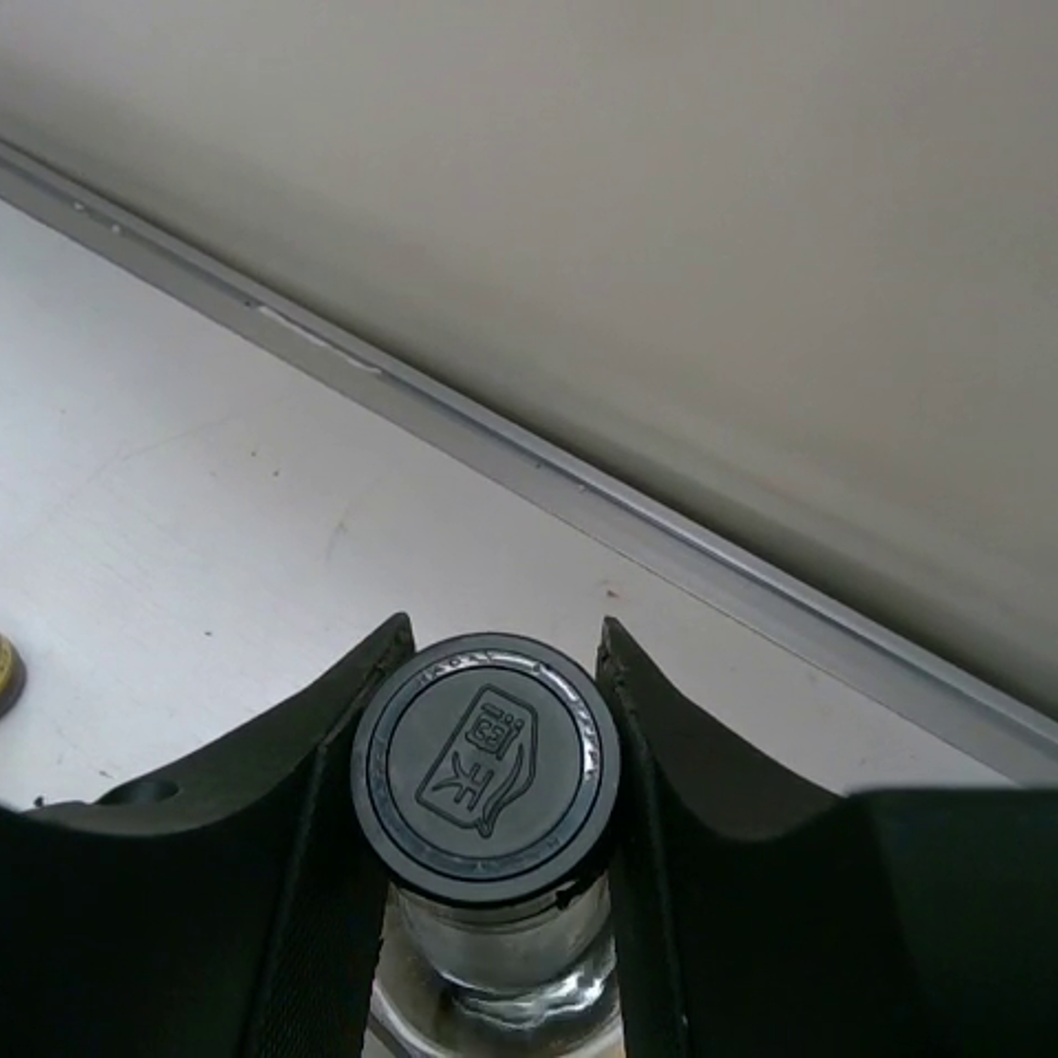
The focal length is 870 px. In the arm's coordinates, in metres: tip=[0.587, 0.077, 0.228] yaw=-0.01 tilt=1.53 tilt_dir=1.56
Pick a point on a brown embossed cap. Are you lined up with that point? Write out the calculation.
Brown embossed cap: at (488, 739)
Spot straight below the gripper: (492, 925)
Offset right in the image ~ -0.001 m
Offset up in the image ~ -0.034 m, after correcting for the viewing angle (in raw pixels, the point is above the landing spot)
Image right, in the arm's axes = (cos(yaw), sin(yaw)) = (cos(-0.01), sin(-0.01)) = (1.000, -0.010)
Image up, in the arm's axes = (-sin(yaw), cos(yaw)) = (0.010, 1.000)
Move = offset right * image right + offset up * image up = -0.001 * (1.000, -0.010) + (-0.034) * (0.010, 1.000) = (-0.001, -0.034) m
Target = tip + move = (0.587, 0.077) + (-0.001, -0.034) = (0.586, 0.043) m
Length of the move = sqrt((-0.001)**2 + (-0.034)**2) = 0.034 m
Lined up (within 0.02 m)? 0.034 >= 0.02, so no
